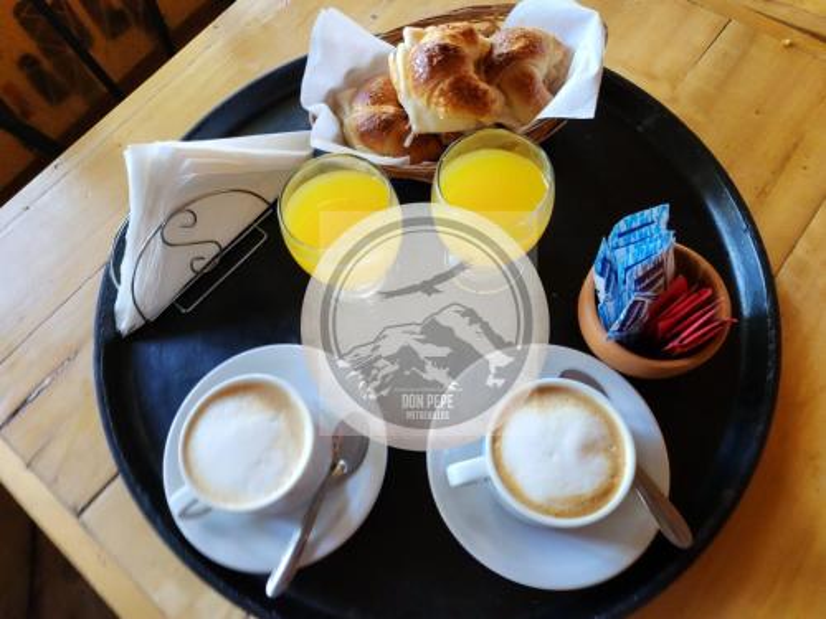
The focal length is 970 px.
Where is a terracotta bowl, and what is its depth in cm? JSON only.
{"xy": [650, 363], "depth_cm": 59.4}
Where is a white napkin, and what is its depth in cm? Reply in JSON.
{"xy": [204, 215], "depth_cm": 68.0}
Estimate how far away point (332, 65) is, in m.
0.728
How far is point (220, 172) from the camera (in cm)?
67.6
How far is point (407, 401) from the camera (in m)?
0.630
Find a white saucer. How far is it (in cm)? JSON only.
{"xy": [549, 543], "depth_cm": 56.8}
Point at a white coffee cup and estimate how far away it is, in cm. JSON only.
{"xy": [507, 494], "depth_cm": 55.3}
